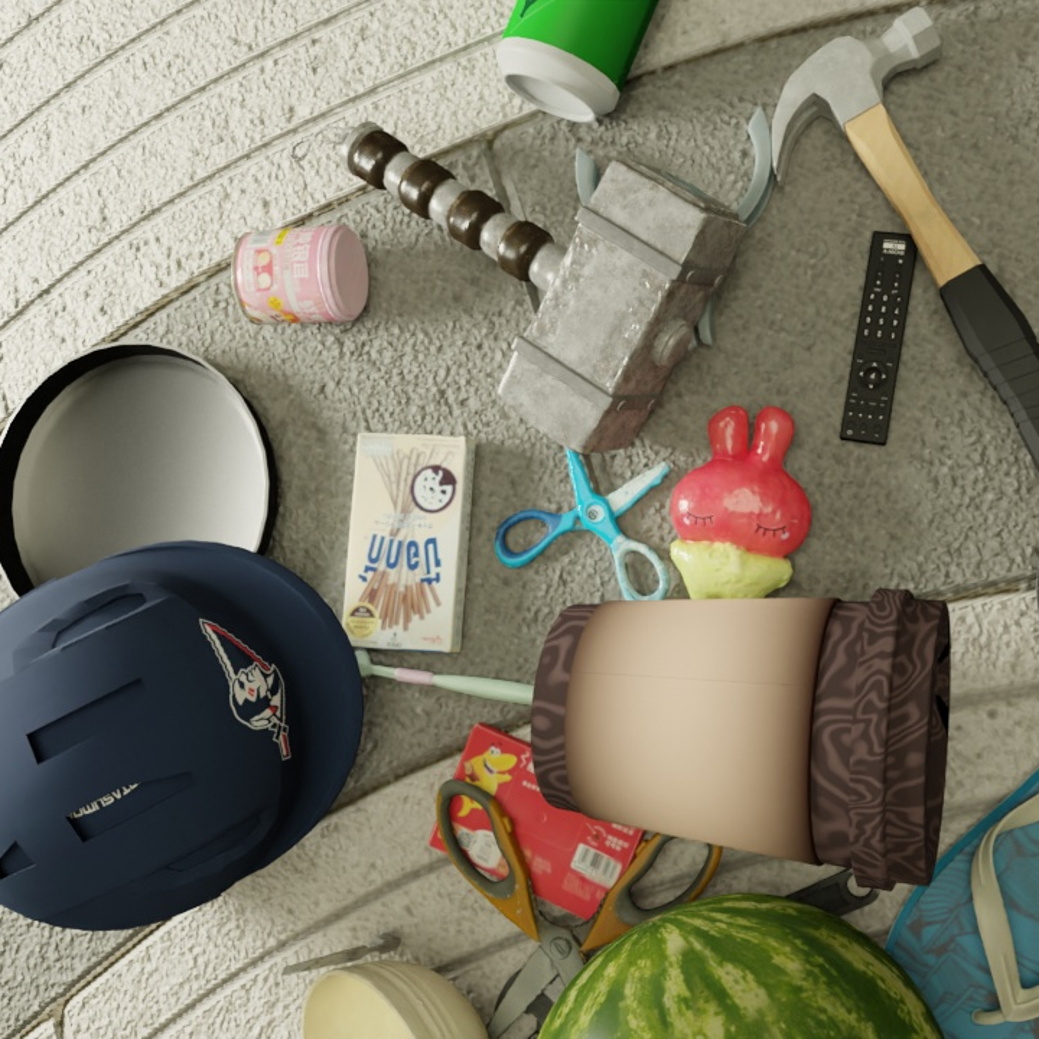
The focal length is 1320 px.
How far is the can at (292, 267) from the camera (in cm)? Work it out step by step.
Edges: (232, 271), (368, 271)
Actual size parallel to the image plane ≈ 9.6 cm
Size in pixels = 368 - 232 = 136 px
Distance from the camera = focal length · actual size / size in pixels = 1320 · 9.6 / 136 = 93.2 cm
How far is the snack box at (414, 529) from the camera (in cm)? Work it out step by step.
Edges: (415, 433), (400, 650)
Actual size parallel to the image plane ≈ 15.1 cm
Size in pixels = √((415 - 400)² + (650 - 433)²) = 218 px
Distance from the camera = focal length · actual size / size in pixels = 1320 · 15.1 / 218 = 91.4 cm
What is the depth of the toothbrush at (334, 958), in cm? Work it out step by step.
Edges: (282, 974), (400, 935)
Actual size parallel to the image plane ≈ 7.7 cm
Size in pixels = √((400 - 282)² + (974 - 935)²) = 124 px
Distance from the camera = focal length · actual size / size in pixels = 1320 · 7.7 / 124 = 82.0 cm
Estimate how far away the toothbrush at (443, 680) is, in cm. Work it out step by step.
Edges: (356, 661), (533, 699)
Actual size parallel to the image plane ≈ 12.4 cm
Size in pixels = √((533 - 356)² + (699 - 661)²) = 181 px
Distance from the camera = focal length · actual size / size in pixels = 1320 · 12.4 / 181 = 90.4 cm
